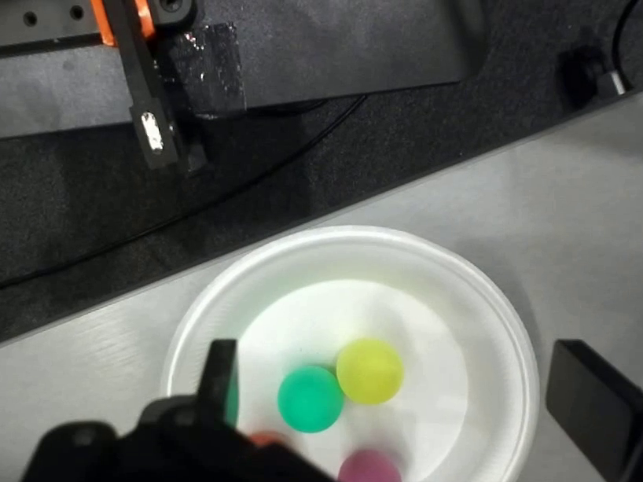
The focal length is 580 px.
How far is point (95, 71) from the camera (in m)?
0.323
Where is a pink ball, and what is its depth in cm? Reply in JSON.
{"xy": [369, 472], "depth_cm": 34.3}
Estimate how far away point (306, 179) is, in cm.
107.4
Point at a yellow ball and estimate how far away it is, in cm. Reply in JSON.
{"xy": [369, 362], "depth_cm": 33.4}
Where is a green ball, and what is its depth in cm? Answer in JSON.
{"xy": [310, 395], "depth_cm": 33.9}
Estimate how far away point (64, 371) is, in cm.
36.9
